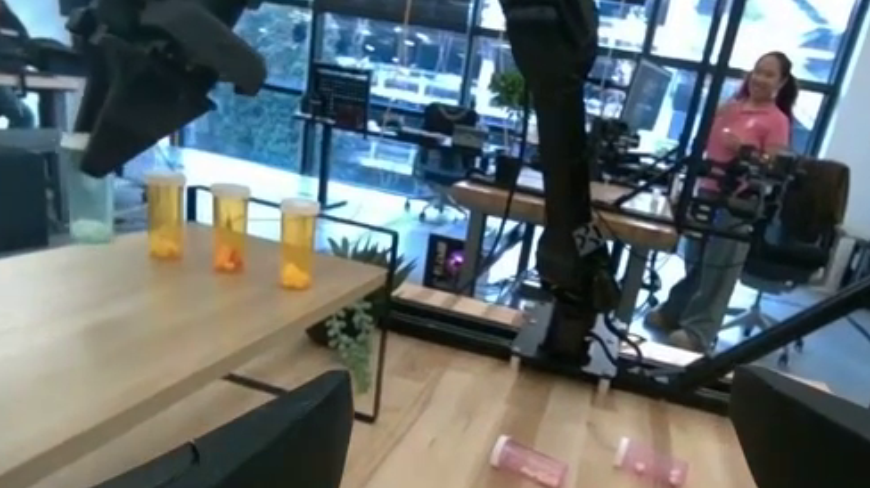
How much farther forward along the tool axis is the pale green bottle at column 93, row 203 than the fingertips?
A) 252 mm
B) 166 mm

A

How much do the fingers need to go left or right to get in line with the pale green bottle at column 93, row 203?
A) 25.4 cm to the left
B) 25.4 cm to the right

A

